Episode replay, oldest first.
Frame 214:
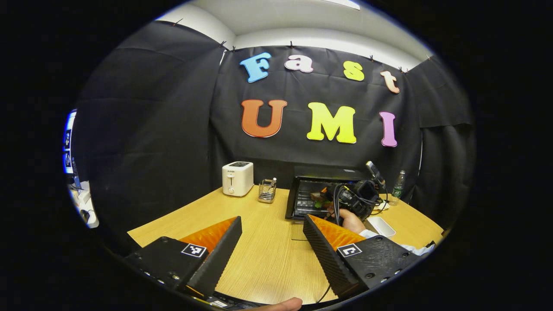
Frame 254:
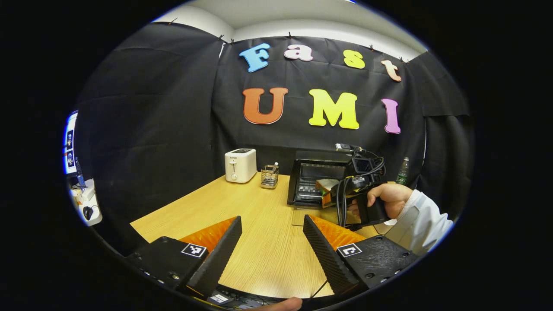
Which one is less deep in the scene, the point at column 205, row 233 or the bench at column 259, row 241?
the point at column 205, row 233

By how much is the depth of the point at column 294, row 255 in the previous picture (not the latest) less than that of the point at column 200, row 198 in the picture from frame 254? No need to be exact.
8 inches

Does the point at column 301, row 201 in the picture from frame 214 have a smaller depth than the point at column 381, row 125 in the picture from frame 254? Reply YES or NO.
YES

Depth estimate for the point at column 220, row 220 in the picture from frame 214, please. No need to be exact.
around 16 inches

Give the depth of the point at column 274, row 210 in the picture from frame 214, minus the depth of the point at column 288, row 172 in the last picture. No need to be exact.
-14 inches

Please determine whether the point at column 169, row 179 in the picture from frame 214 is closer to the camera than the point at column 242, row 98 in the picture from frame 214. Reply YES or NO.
YES

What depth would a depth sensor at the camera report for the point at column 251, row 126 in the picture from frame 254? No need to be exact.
around 35 inches

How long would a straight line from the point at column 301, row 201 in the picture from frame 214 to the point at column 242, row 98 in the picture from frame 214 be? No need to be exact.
around 34 inches

